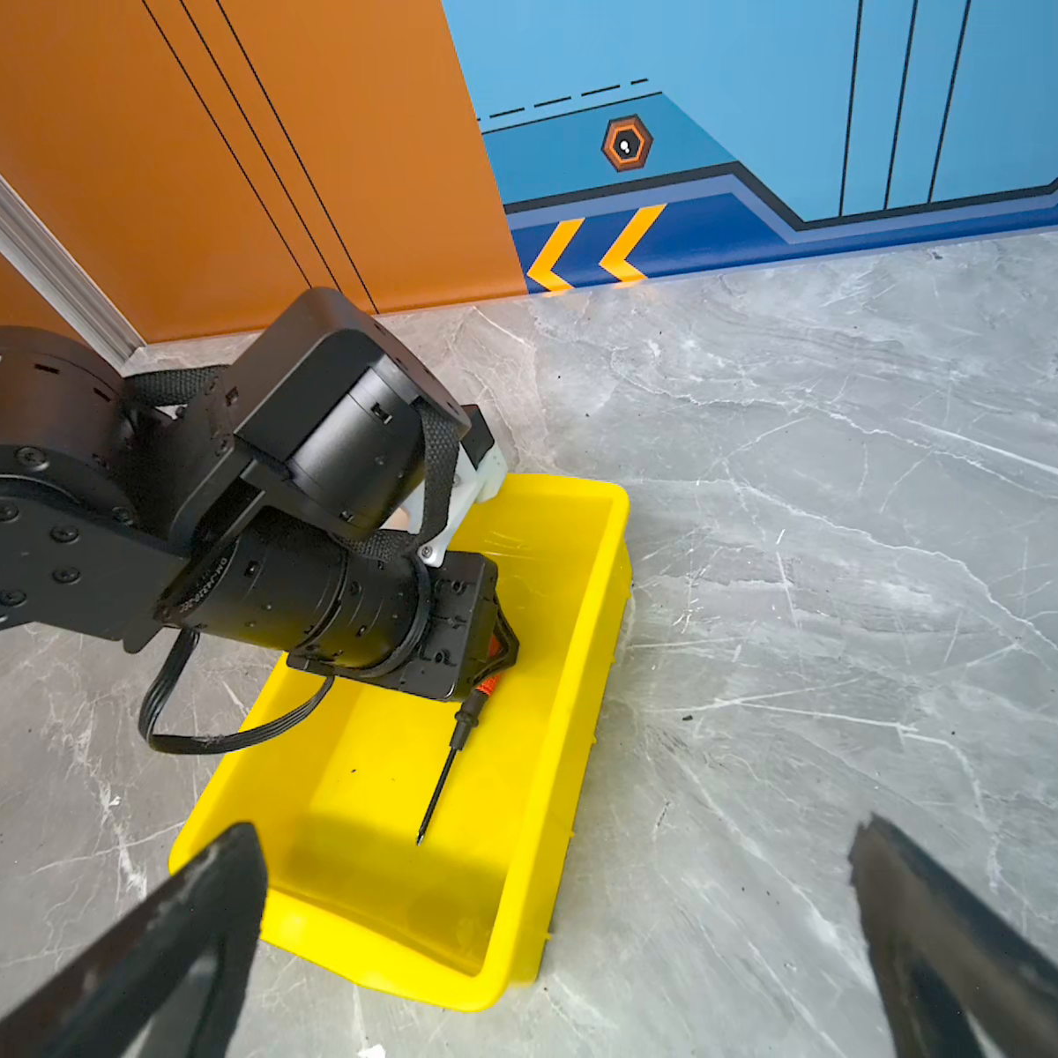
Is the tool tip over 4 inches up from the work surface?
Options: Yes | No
Yes

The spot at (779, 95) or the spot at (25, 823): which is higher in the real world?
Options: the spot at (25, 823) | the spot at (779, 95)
the spot at (779, 95)

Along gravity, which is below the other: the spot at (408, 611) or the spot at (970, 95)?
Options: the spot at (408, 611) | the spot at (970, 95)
the spot at (970, 95)

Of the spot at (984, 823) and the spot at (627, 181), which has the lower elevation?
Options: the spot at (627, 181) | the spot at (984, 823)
the spot at (984, 823)

